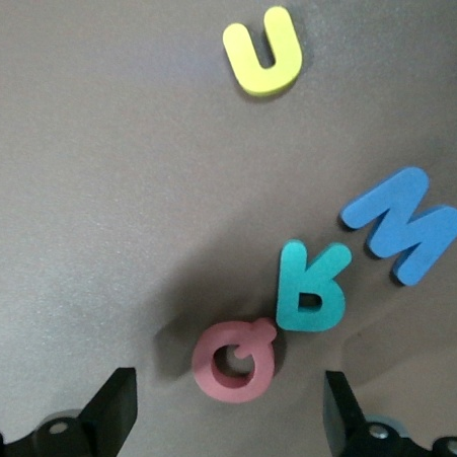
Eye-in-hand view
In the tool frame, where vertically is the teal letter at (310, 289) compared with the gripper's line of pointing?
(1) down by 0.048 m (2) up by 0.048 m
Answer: (2) up by 0.048 m
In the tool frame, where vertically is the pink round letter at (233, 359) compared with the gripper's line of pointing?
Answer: Up by 0.016 m.
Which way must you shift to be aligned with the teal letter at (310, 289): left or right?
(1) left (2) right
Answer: (2) right
